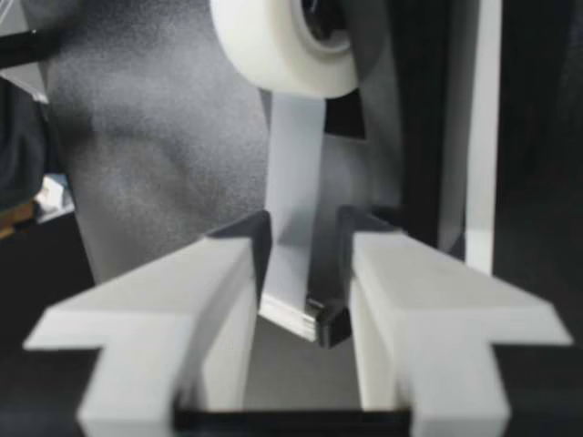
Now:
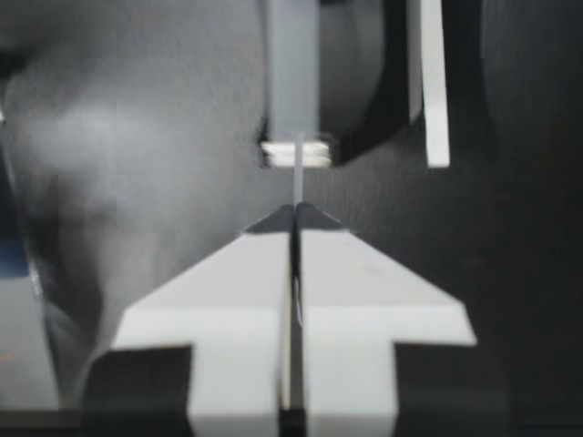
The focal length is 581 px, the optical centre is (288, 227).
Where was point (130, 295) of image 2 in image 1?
hidden
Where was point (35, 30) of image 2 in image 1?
[66, 22]
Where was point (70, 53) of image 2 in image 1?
[99, 56]
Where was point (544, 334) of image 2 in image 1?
out of view
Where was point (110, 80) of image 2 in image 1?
[137, 95]
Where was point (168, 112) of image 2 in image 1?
[191, 146]
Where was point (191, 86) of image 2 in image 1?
[212, 127]
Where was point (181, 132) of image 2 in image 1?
[204, 170]
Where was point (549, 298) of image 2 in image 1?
out of view
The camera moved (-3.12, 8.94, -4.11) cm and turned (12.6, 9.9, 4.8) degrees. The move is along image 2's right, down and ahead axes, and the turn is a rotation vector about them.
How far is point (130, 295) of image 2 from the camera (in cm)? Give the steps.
In image 1: hidden, so can't triangulate
Depth by eye ≈ 37.8 cm
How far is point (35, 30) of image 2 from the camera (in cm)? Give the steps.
In image 1: (66, 22)
Lens distortion: small
Corrected for the turn = (66, 22) rotated by (-12.6, -9.9, -4.8) degrees = (-56, 170)
Parallax in y = 170 − 30 = 140 px
Pixels from centre = 170 − 227 = -57 px
Depth = (focal length × move down − pixels from centre × move ahead) ÷ parallax = (581 × 8.94 − (-57) × (-4.11)) ÷ 140 = (5194.14 − 234.27) ÷ 140 = 4959.87 ÷ 140 = 35.4 cm
